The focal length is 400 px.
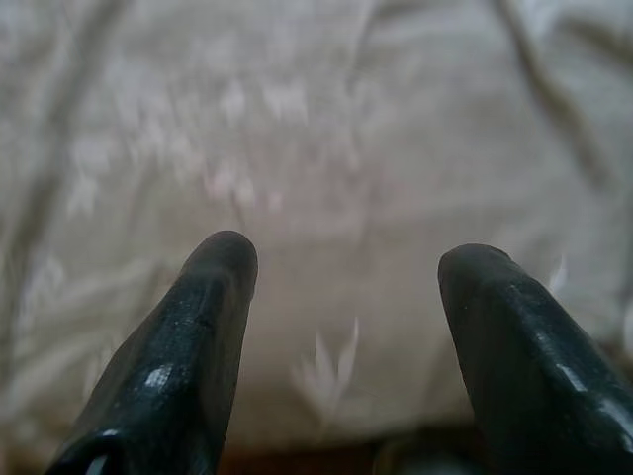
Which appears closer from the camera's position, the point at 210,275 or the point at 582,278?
the point at 210,275

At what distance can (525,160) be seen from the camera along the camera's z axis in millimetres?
276

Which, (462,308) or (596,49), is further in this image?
(596,49)

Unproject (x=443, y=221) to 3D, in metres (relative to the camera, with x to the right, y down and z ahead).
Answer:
(0.087, -0.011, 0.270)

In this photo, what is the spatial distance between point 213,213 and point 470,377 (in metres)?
0.231

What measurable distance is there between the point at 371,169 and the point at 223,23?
184 mm

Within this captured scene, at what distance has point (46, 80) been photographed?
328mm

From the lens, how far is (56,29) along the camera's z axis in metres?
0.343

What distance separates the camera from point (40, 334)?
0.271 metres

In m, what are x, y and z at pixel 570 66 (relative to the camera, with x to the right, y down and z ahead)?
(0.187, -0.126, 0.289)

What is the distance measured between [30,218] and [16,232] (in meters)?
0.013

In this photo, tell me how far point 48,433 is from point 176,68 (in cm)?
28.4

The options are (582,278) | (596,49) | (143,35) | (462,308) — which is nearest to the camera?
(462,308)

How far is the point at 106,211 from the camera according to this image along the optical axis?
29.3cm

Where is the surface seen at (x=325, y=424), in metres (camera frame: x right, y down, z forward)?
(0.006, 0.125, 0.266)

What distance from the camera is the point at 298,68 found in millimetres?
316

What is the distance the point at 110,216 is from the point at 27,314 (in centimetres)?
8.6

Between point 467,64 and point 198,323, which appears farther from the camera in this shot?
point 467,64

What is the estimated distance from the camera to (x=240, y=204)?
0.287m

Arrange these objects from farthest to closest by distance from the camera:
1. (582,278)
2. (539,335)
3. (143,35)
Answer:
(143,35)
(582,278)
(539,335)

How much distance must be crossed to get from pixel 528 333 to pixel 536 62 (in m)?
0.302

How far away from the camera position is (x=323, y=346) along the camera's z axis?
260mm

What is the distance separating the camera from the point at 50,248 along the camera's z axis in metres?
0.287
